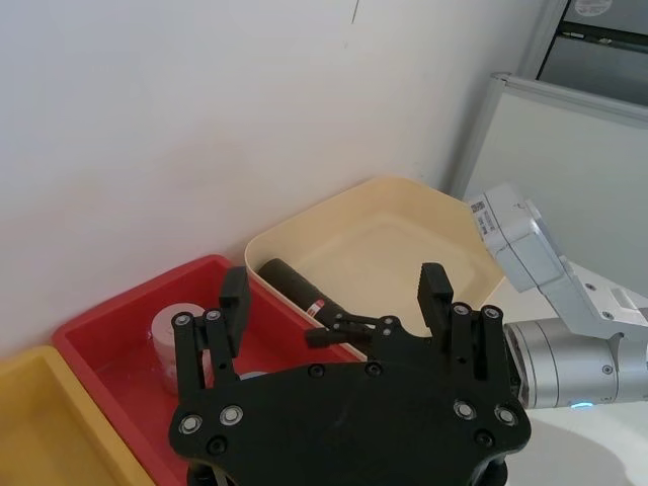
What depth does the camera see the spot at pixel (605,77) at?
93.3 cm
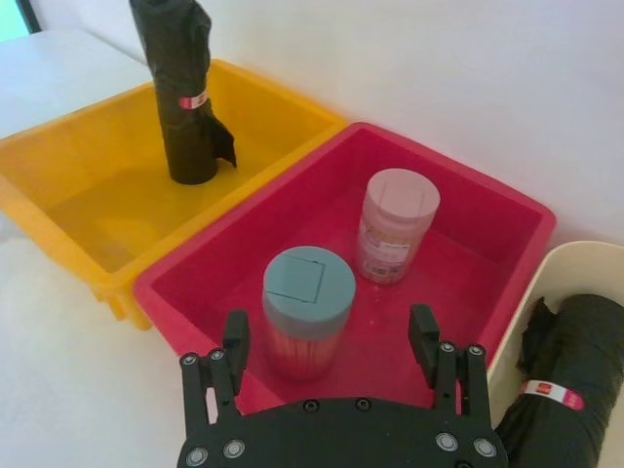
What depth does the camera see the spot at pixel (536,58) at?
24.7 cm
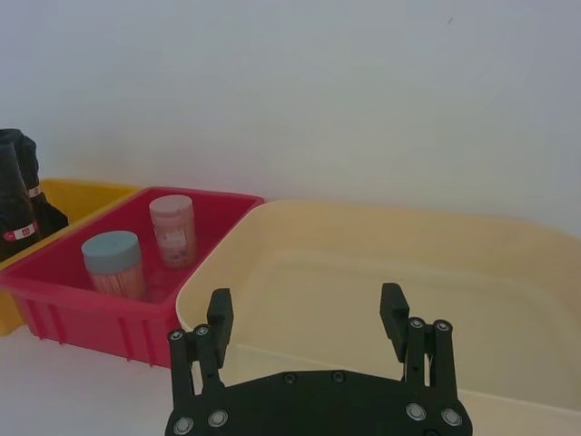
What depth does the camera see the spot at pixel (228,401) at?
10.6 cm
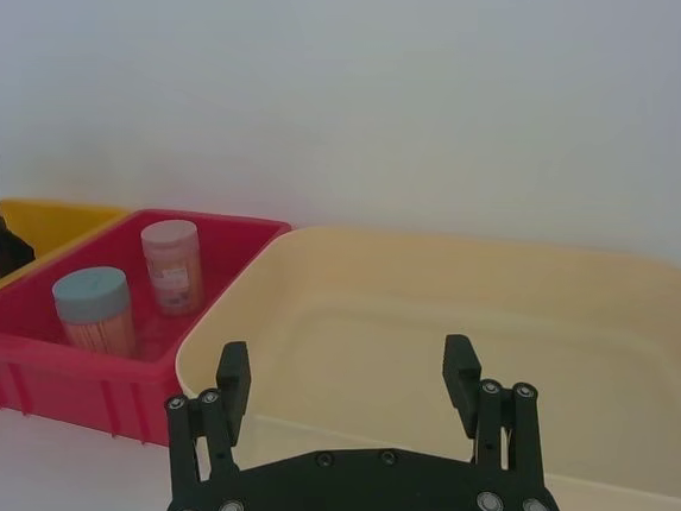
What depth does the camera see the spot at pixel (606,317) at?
42.0 cm
